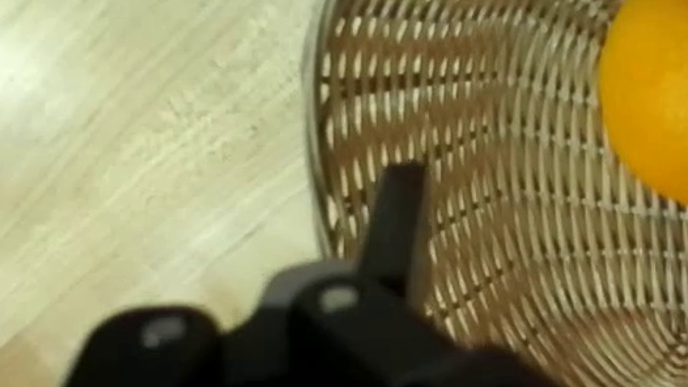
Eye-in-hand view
Operator: From this vantage point, how far off is the basket at pixel (529, 242)? [centimeters] A rough figure will do. Write numbers in words.
Robot: twenty-seven centimetres
Operator: What's the spatial distance between the surface at (508, 290) and the surface at (297, 307)? [centimeters] A rough figure will do. Write numbers in words.
Robot: sixteen centimetres
Operator: What is the direct line distance between the surface at (208, 260) and the basket at pixel (529, 242)? [centimeters] A rough figure will do. Write numbers in words.
Robot: thirteen centimetres
Operator: From the camera's point of view, is the surface at (226, 250) more than 16 centimetres away? Write 1 for yes and 0 for no.
Robot: 1
Operator: At what distance from the camera does the surface at (569, 85) appear? [centimeters] A rough figure will do. Write numbers in words.
Robot: twenty-five centimetres
Operator: Depth estimate for the surface at (234, 41), please. [centimeters] A rough figure will do. Write numbers in words.
Robot: thirty centimetres
Operator: The surface at (508, 290): more than 20 centimetres from the lens or not? Write 1 for yes and 0 for no.
Robot: 1
Operator: Measure the surface at (234, 41) to the surface at (569, 85), straight line. [centimeters] A rough figure will do. Write numbers in words.
Robot: eleven centimetres
